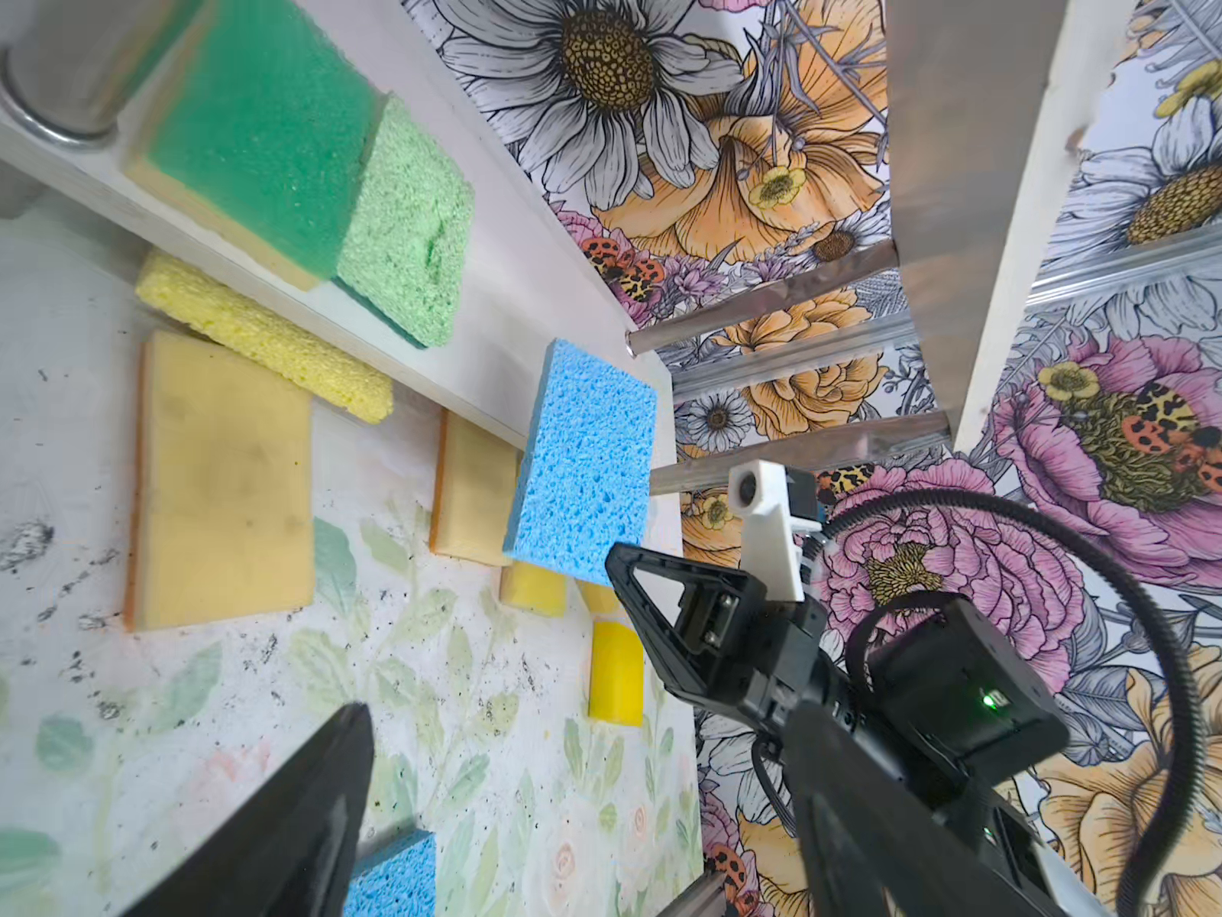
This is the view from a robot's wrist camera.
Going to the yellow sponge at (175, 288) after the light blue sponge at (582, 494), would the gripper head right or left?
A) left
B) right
A) left
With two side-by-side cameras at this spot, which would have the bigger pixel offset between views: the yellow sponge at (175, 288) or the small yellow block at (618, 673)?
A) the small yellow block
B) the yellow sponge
B) the yellow sponge
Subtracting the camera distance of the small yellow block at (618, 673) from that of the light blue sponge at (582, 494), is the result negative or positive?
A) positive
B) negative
B) negative
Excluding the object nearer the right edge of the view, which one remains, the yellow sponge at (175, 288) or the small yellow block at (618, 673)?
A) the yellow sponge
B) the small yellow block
A) the yellow sponge
